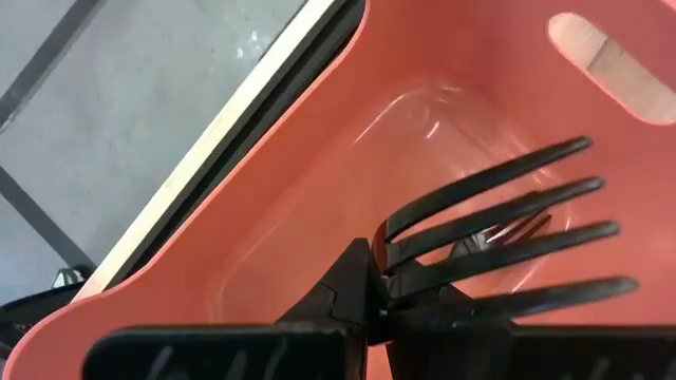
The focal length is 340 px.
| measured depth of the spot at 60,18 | 1204 mm. |
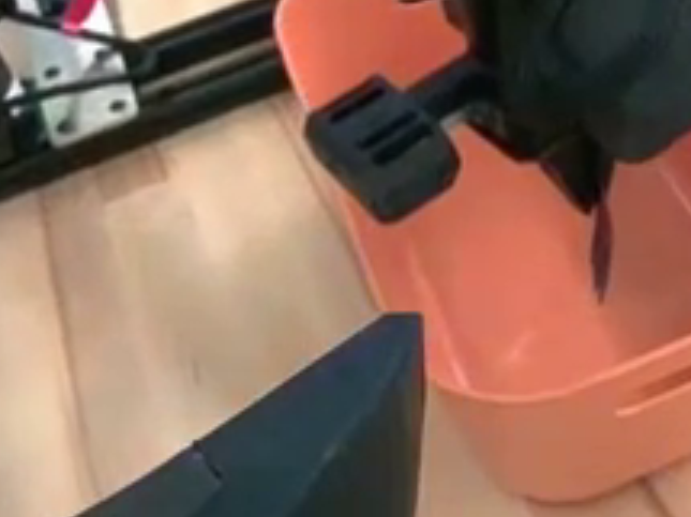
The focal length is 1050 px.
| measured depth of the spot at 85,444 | 519 mm. |
